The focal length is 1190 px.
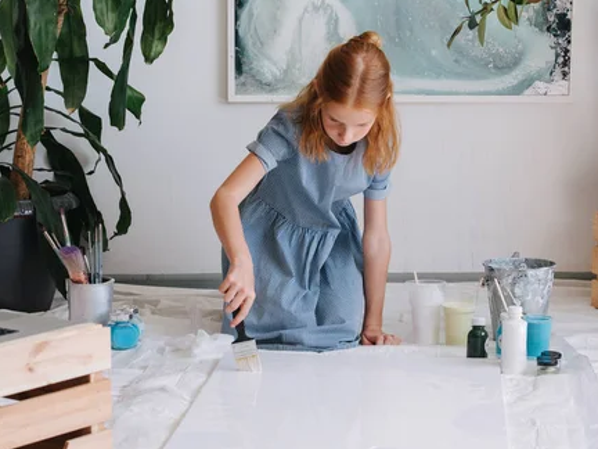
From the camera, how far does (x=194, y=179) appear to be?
3.67 metres

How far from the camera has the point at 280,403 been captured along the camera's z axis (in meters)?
2.17

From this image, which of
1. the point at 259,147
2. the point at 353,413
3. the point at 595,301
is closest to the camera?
the point at 353,413

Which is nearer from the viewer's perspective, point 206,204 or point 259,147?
point 259,147

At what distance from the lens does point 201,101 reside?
364 cm

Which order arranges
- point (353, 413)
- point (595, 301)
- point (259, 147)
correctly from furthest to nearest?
point (595, 301) → point (259, 147) → point (353, 413)

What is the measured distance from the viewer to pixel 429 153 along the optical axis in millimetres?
3704

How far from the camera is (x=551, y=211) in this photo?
3751mm

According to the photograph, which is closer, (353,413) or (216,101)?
(353,413)

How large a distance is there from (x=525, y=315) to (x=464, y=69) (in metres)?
1.17

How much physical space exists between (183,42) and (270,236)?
1.07 metres

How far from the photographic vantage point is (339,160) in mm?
2649

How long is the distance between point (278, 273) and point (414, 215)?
108 centimetres

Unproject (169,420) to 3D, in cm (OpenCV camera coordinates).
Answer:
(-23, 35, 213)

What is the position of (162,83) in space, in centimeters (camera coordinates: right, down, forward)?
(-41, -43, 363)

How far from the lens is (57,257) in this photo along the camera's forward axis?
312cm

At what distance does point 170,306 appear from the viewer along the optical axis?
10.7 ft

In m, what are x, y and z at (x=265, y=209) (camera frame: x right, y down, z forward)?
(-0.08, -0.03, 2.78)

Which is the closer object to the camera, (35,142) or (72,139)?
(35,142)

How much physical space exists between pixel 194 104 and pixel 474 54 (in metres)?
0.86

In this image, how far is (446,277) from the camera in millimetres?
3726

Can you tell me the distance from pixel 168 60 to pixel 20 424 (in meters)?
2.01

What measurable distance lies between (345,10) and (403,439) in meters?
1.89
